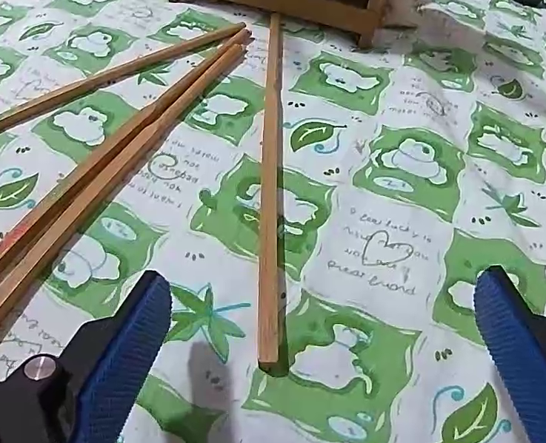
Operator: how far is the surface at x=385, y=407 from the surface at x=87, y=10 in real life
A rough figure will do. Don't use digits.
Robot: twenty-eight centimetres
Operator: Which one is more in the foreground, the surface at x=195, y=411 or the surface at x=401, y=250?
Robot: the surface at x=195, y=411
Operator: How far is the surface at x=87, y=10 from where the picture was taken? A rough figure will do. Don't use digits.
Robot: twenty-six centimetres
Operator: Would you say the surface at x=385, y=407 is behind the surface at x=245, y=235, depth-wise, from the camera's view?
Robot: no
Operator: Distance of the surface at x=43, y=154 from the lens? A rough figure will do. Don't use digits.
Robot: eighteen centimetres
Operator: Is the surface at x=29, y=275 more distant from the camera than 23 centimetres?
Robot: no
